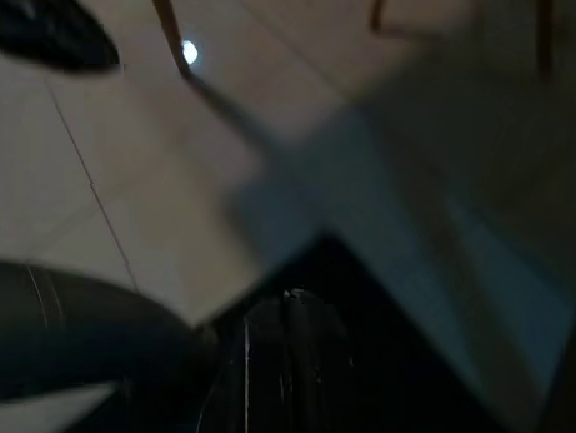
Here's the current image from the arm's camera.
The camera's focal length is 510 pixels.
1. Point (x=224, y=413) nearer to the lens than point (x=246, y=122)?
yes
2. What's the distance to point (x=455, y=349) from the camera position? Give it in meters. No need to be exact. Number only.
0.75
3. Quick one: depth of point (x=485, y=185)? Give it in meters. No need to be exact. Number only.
0.88
